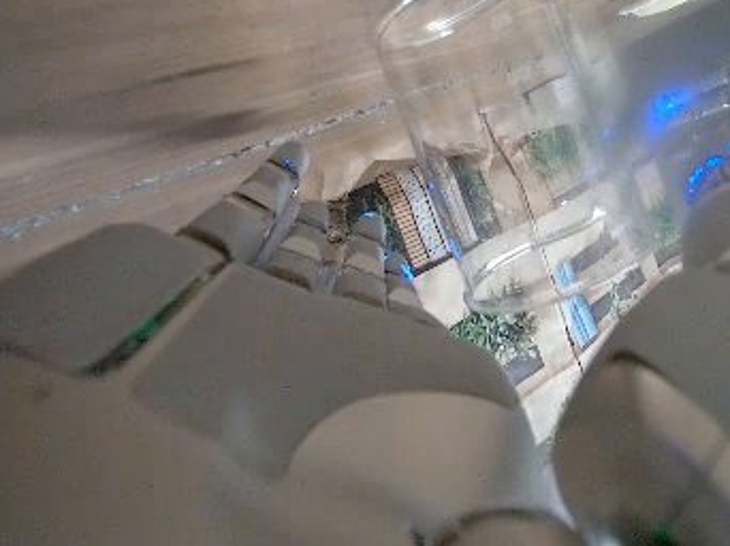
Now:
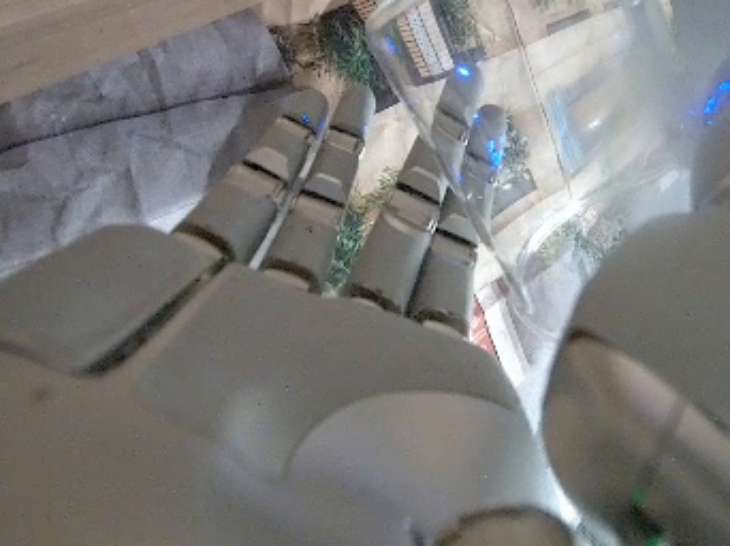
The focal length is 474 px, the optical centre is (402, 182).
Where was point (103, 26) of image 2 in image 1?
[167, 218]
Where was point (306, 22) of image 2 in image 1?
[336, 199]
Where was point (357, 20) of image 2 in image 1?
[381, 197]
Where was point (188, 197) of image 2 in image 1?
hidden
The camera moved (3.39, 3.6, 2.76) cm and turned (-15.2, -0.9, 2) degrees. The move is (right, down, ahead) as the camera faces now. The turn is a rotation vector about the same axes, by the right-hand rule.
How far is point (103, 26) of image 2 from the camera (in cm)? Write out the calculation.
Match in image 1: (167, 218)
Lens distortion: small, but non-square pixels can throw off triangulation
Estimated depth ≈ 32.7 cm
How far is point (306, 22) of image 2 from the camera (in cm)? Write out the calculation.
Match in image 1: (336, 199)
Lens distortion: small, but non-square pixels can throw off triangulation
Estimated depth ≈ 52.0 cm
